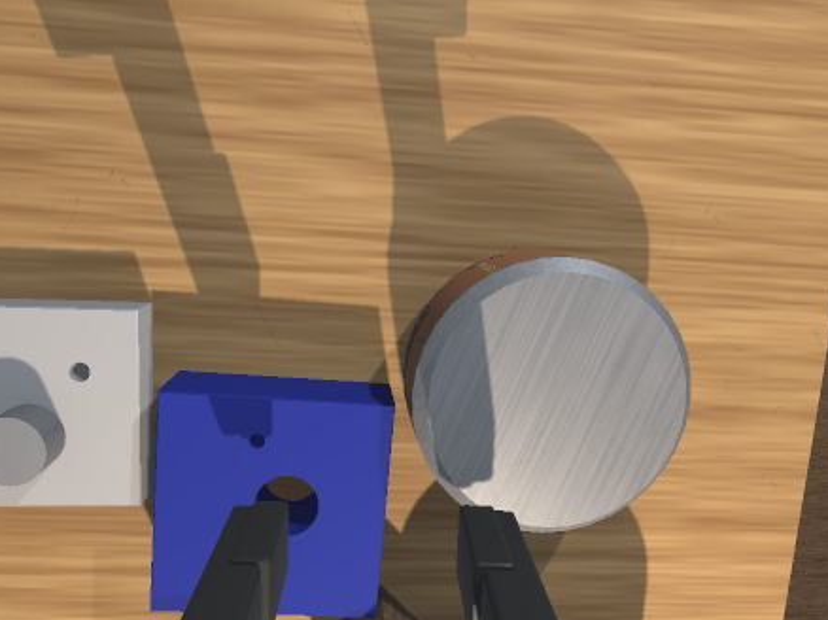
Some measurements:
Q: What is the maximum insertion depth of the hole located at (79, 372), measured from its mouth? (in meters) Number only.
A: 0.004
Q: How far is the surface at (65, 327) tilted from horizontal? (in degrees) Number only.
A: 0
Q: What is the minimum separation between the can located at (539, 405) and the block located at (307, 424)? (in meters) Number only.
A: 0.004
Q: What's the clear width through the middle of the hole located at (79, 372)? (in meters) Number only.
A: 0.006
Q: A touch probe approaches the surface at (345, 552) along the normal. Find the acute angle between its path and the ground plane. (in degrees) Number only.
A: 90
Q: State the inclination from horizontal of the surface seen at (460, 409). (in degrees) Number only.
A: 0
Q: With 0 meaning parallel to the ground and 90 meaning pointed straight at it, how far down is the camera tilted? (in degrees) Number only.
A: 78
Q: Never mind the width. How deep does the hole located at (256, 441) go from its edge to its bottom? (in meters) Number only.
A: 0.004
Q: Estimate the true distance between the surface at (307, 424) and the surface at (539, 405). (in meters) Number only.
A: 0.070
